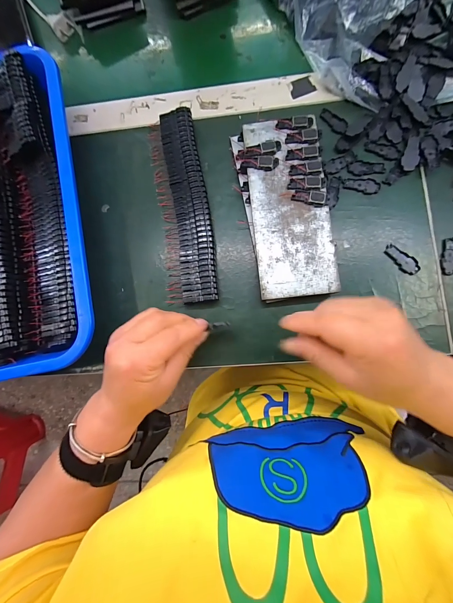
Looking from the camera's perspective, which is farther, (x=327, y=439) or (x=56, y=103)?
(x=56, y=103)

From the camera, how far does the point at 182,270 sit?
10.76 inches

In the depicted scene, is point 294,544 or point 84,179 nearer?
point 294,544

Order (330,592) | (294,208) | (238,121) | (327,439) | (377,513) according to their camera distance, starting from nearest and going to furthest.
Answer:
1. (330,592)
2. (377,513)
3. (327,439)
4. (294,208)
5. (238,121)

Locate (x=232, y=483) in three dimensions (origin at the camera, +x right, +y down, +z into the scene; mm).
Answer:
(5, 146, 200)

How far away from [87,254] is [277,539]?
316 mm

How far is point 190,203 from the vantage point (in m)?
0.278

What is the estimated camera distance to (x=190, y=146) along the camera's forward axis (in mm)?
282

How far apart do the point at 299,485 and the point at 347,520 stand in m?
0.037

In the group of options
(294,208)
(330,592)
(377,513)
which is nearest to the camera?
(330,592)

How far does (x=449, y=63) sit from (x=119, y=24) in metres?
0.413

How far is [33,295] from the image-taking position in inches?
10.70

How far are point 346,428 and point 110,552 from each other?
218mm

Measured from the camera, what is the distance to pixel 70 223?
251 millimetres

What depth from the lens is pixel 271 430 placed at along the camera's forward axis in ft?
0.816

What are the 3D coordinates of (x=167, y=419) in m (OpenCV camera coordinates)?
(-0.070, 0.139, 0.295)

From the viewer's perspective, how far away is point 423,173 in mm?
271

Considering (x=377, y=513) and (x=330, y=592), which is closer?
(x=330, y=592)

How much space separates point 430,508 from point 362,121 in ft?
1.192

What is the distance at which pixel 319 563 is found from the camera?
16.8cm

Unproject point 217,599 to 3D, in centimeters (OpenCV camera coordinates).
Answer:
(-0.5, 17.9, 15.0)

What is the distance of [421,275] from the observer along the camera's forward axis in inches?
10.21

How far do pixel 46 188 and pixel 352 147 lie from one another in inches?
13.50
